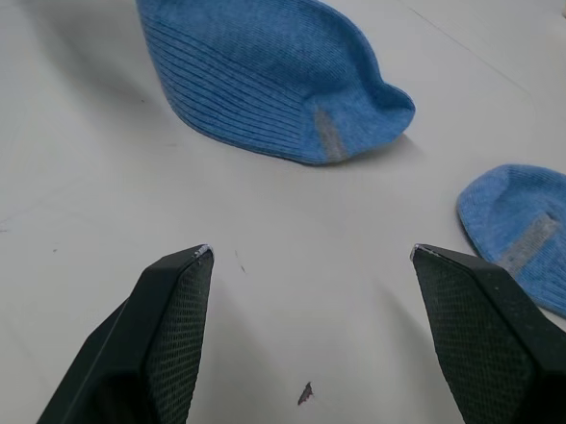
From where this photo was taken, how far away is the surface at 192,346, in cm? 8.3
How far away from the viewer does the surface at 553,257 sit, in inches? 5.8
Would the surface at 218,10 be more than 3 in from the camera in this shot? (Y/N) Y
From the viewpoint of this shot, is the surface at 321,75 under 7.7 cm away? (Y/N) N
